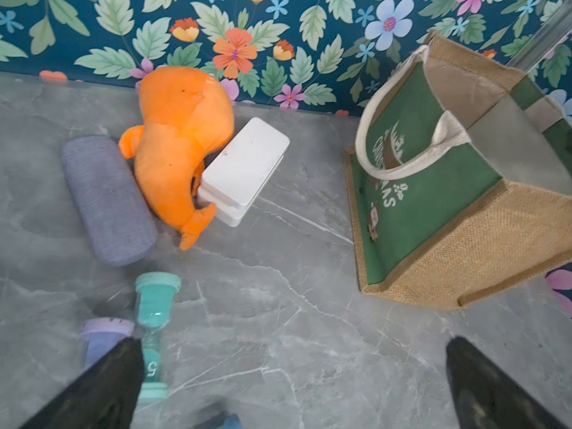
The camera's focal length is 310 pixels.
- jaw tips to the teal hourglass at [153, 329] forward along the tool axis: 14 centimetres
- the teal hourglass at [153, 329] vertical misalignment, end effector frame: down: 17 centimetres
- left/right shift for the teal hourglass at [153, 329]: left: 14 centimetres
